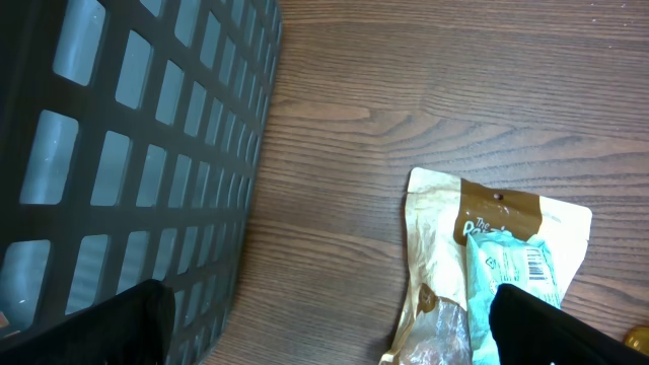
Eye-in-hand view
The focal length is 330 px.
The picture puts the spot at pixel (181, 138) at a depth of 0.153 m.
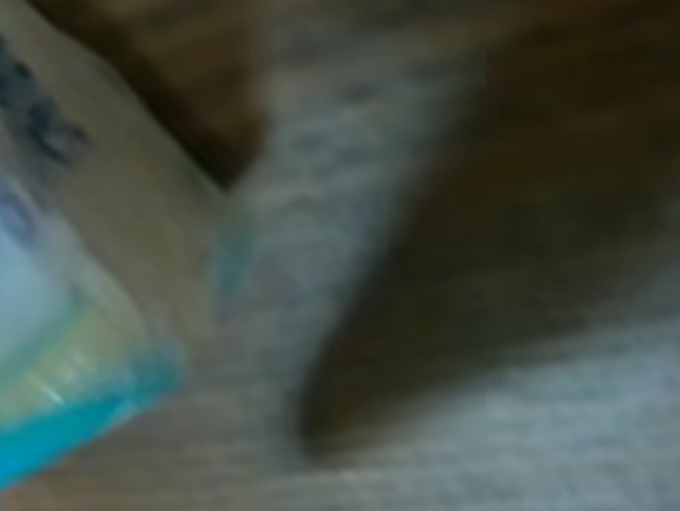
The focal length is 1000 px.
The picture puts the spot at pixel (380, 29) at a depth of 0.075 m.
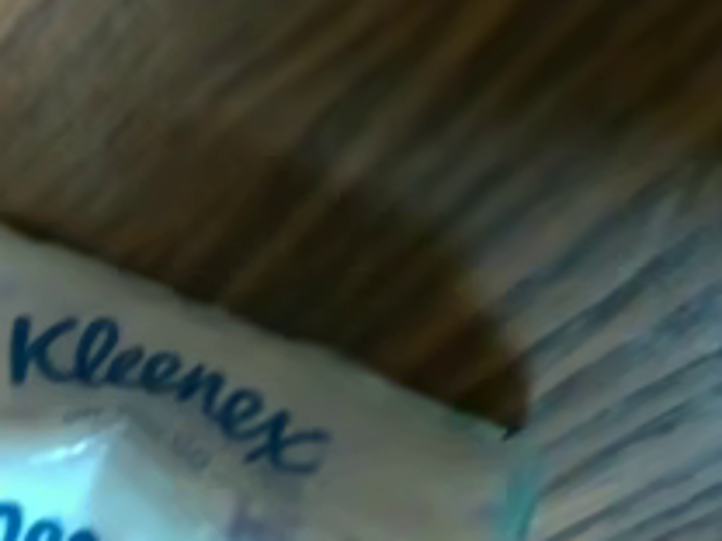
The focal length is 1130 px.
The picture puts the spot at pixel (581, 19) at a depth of 0.075 m.
